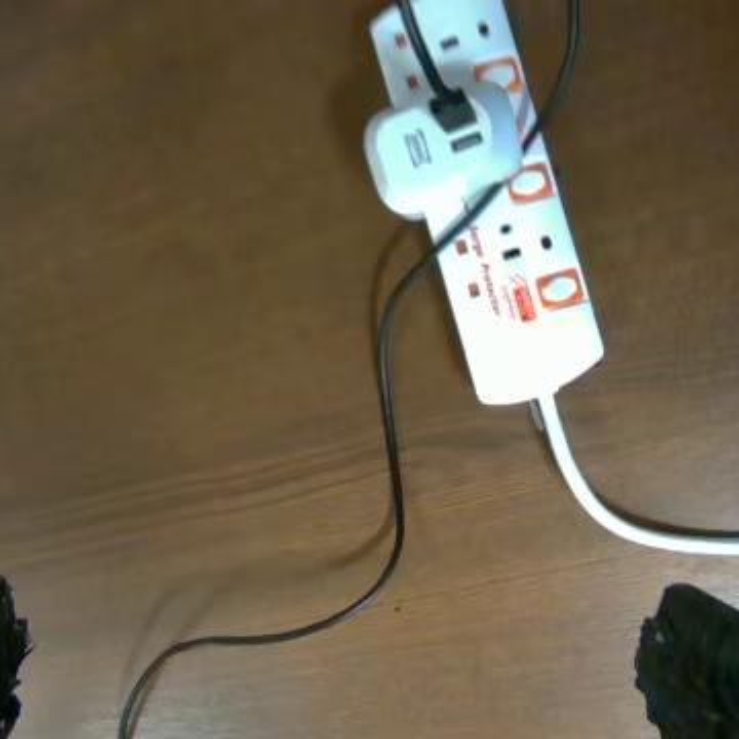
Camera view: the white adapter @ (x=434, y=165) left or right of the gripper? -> Right
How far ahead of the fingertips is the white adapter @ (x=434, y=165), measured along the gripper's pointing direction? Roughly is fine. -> 10 inches
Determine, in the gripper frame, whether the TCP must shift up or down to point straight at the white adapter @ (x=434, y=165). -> Up
